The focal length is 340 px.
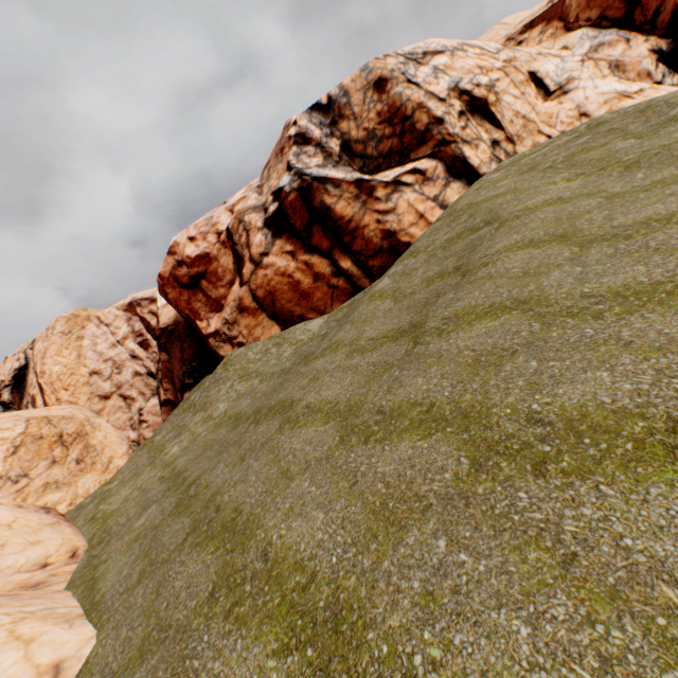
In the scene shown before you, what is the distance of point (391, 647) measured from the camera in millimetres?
2951

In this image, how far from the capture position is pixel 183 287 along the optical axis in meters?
28.3

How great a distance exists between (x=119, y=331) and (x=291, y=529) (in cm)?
6041

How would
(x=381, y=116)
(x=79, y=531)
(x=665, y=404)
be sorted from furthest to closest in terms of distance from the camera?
(x=381, y=116)
(x=79, y=531)
(x=665, y=404)

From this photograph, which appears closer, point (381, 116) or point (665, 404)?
point (665, 404)

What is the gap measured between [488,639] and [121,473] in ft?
74.2

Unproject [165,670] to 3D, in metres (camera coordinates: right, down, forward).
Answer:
(-2.17, 4.15, 4.25)

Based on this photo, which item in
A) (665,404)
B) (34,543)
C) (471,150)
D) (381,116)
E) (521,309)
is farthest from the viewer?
(381,116)

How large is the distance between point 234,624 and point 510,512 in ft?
11.8

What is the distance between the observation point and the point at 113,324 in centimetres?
5531

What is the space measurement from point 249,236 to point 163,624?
74.6ft

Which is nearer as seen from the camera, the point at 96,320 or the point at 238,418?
the point at 238,418

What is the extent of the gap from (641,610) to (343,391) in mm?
6731

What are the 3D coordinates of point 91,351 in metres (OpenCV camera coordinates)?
(-40.11, 1.98, 54.97)

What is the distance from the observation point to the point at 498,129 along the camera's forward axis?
22109 mm

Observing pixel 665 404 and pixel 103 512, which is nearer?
pixel 665 404

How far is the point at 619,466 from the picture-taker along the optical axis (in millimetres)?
3201

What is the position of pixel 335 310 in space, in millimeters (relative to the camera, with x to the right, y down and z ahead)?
(-245, -1852, 22359)

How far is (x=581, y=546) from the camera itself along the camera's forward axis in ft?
9.18

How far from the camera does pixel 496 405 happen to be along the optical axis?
490cm

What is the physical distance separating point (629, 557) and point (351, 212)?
2074 centimetres

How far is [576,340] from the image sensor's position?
5.12m

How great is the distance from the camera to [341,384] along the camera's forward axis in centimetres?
926
